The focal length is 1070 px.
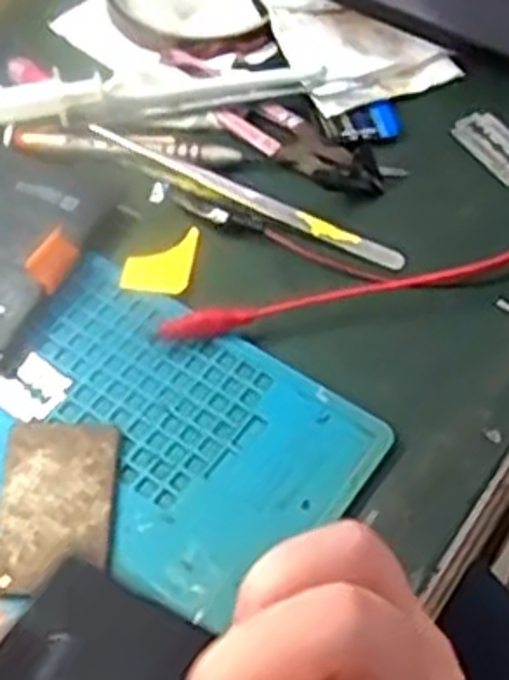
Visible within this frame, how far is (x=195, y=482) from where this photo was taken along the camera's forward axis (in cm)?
35.6

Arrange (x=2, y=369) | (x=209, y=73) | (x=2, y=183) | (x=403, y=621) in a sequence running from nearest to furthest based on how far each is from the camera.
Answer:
(x=403, y=621) → (x=2, y=369) → (x=2, y=183) → (x=209, y=73)

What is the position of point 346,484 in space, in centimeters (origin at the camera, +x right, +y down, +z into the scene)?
(3.1, 4.9, 35.8)

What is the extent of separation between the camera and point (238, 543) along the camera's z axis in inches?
13.47

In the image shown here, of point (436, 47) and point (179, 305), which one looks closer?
point (179, 305)

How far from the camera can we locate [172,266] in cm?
40.3

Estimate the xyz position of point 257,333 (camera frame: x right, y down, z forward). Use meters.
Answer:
(0.001, -0.002, 0.389)

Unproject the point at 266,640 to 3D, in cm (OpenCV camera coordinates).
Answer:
(0.3, 6.1, 21.6)

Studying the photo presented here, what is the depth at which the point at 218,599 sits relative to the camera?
1.085 ft

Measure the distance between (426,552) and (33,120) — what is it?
0.758 ft

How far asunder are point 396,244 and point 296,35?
11.0 centimetres

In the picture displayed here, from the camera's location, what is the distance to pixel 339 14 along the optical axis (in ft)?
1.55

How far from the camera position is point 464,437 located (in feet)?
1.21

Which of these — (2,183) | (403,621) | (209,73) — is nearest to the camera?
(403,621)

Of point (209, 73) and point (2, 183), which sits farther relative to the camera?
point (209, 73)

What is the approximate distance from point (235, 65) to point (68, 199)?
0.343 ft

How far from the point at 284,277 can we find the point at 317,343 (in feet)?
0.13

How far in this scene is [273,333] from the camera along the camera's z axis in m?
0.39

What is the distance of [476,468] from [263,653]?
16.7 cm

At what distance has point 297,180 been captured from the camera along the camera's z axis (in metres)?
0.43

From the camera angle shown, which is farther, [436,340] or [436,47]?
[436,47]

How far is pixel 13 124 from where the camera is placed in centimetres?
43.6

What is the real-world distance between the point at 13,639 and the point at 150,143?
0.25 metres
